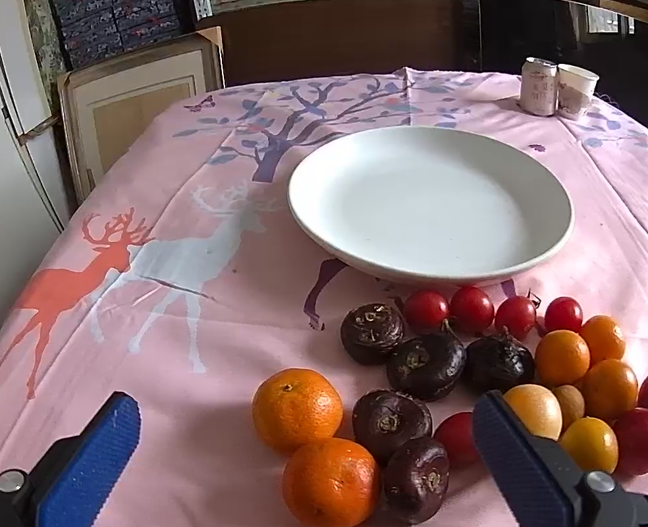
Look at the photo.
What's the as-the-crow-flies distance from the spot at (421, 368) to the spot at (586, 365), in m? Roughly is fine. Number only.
0.10
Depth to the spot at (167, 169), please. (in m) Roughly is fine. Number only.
0.48
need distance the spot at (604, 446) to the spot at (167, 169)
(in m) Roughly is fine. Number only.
0.52
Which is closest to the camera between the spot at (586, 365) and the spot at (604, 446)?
spot at (604, 446)
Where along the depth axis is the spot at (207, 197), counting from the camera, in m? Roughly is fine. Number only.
0.42
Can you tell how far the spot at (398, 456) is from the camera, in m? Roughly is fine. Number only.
0.17
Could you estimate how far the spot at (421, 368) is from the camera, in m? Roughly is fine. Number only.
0.22
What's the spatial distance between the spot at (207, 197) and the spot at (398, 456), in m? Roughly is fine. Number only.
0.34
